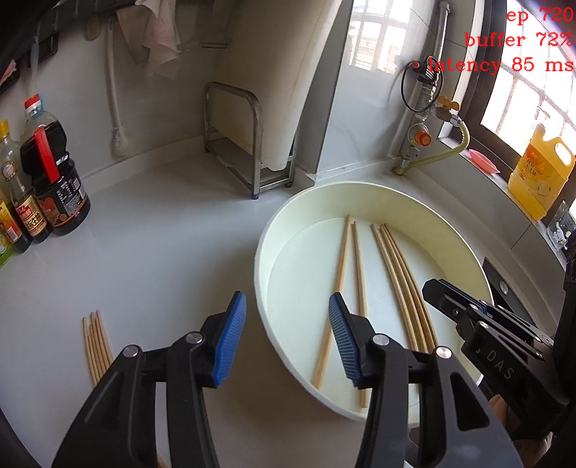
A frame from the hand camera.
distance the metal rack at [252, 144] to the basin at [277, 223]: 141 mm
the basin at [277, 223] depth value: 223 mm
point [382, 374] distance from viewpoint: 57 mm
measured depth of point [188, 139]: 415 mm
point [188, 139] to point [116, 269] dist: 321 mm
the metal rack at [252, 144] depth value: 288 mm
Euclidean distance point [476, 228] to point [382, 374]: 553 mm
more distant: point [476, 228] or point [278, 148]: Point [476, 228]
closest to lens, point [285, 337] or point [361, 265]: Point [285, 337]
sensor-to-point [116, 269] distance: 236 mm
